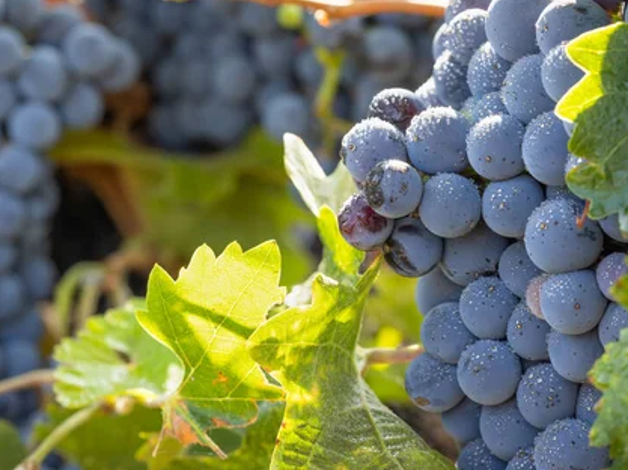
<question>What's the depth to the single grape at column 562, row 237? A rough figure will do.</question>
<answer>Roughly 10 inches</answer>
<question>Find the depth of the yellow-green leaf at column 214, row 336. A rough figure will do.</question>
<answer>Roughly 11 inches</answer>
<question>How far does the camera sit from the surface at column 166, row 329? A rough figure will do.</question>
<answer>Roughly 11 inches</answer>
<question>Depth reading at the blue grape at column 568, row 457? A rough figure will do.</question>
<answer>Roughly 10 inches</answer>
